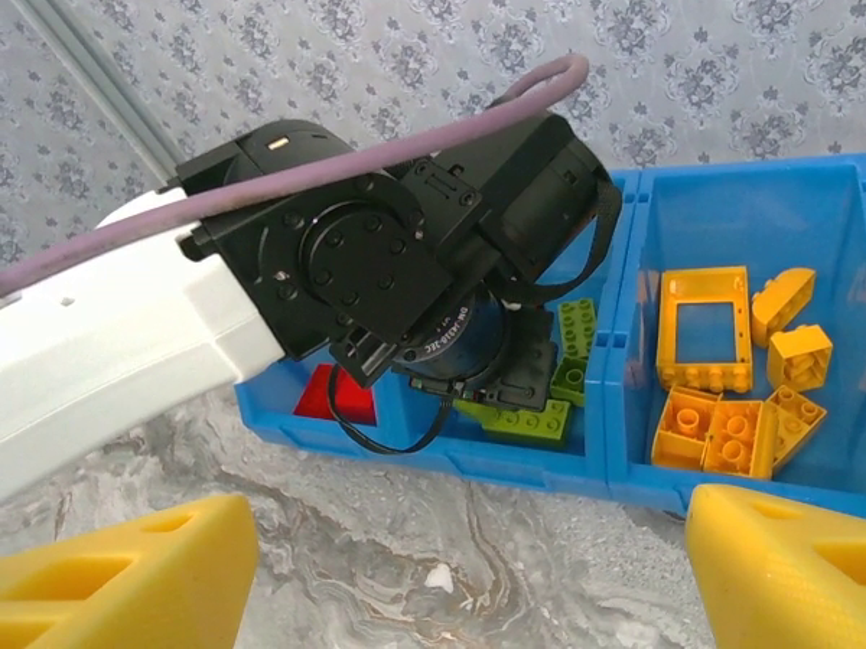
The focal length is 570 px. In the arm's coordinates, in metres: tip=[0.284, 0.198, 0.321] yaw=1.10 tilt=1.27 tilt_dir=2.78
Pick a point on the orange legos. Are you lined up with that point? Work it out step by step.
Orange legos: pixel (735, 427)
Where the gripper would land if lowered straight down: below the image
Offset right in the image: about 0.091 m
Offset up in the image: about 0.160 m
Image right, in the arm's axes = (cos(yaw), sin(yaw)) = (cos(1.10), sin(1.10)) = (0.454, 0.891)
Image up, in the arm's axes = (-sin(yaw), cos(yaw)) = (-0.891, 0.454)
Move = offset right * image right + offset up * image up = 0.091 * (0.454, 0.891) + 0.160 * (-0.891, 0.454) = (-0.101, 0.154) m
New position = tip + move = (0.284, 0.198) + (-0.101, 0.154) = (0.183, 0.352) m
Length of the move = sqrt((-0.101)^2 + 0.154^2) = 0.184 m
Lined up (within 0.02 m)? 0.184 >= 0.02, so no
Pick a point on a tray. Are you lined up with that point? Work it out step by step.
Tray: pixel (578, 462)
Where the gripper would land if lowered straight down: below the image
Offset right in the image: about -0.008 m
Offset up in the image: about 0.146 m
Image right, in the arm's axes = (cos(yaw), sin(yaw)) = (cos(1.10), sin(1.10)) = (0.454, 0.891)
Image up, in the arm's axes = (-sin(yaw), cos(yaw)) = (-0.891, 0.454)
Move = offset right * image right + offset up * image up = -0.008 * (0.454, 0.891) + 0.146 * (-0.891, 0.454) = (-0.134, 0.059) m
New position = tip + move = (0.284, 0.198) + (-0.134, 0.059) = (0.150, 0.257) m
Length of the move = sqrt((-0.134)^2 + 0.059^2) = 0.146 m
Lined up (within 0.02 m)? 0.146 >= 0.02, so no
